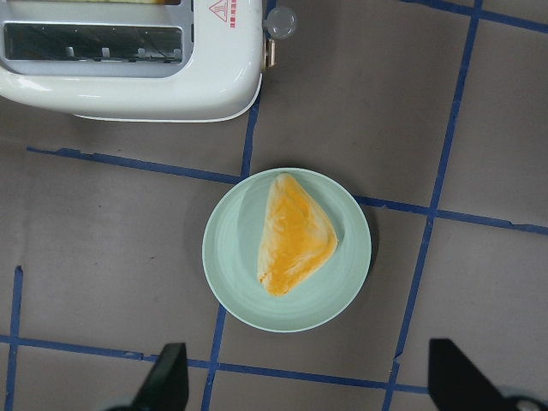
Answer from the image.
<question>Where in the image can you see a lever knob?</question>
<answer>(279, 23)</answer>
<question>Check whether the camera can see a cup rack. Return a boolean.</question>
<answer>false</answer>
